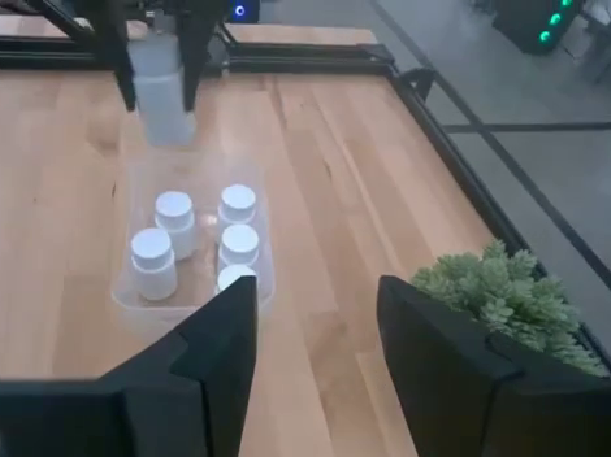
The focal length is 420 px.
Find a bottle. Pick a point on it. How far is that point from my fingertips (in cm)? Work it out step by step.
Where the fingertips would meet: pixel (312, 301), depth: about 10.9 cm
Bottle: pixel (151, 252), depth: about 38.1 cm
Ahead = object depth - fingertip depth = 38.1 - 10.9 = 27.2 cm
Right of the fingertips: about -12.0 cm
Down from the fingertips: about 0.2 cm
Total distance = sqrt(ahead^2 + right^2 + down^2) = sqrt(27.2^2 + (-12.0)^2 + 0.2^2) = 29.7 cm
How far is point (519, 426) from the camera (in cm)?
4.9
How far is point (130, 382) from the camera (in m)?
0.058
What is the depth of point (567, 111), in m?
2.698
